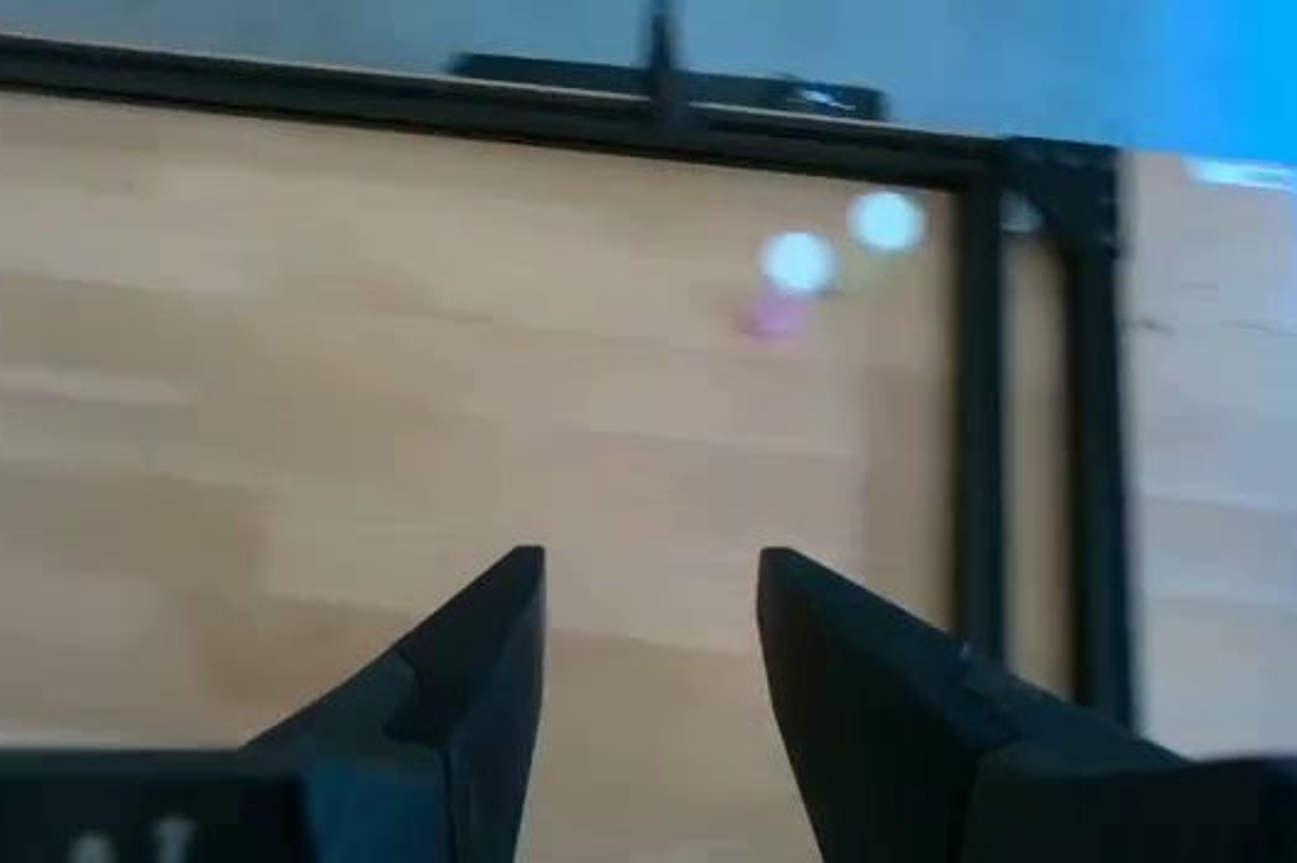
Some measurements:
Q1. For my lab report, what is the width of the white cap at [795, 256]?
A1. ~31 millimeters.

